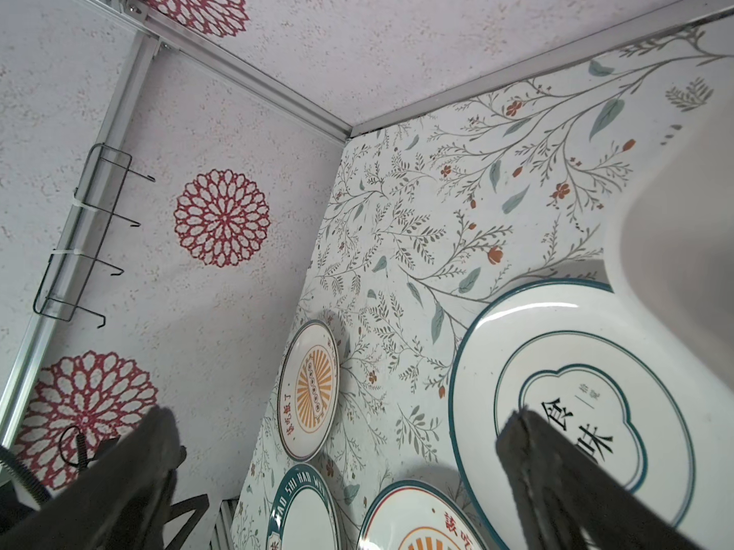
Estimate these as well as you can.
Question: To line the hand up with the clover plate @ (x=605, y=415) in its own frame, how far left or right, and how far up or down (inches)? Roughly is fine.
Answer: Move the gripper 6 inches right and 4 inches down.

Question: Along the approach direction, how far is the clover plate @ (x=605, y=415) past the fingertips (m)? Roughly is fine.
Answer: Approx. 0.09 metres.

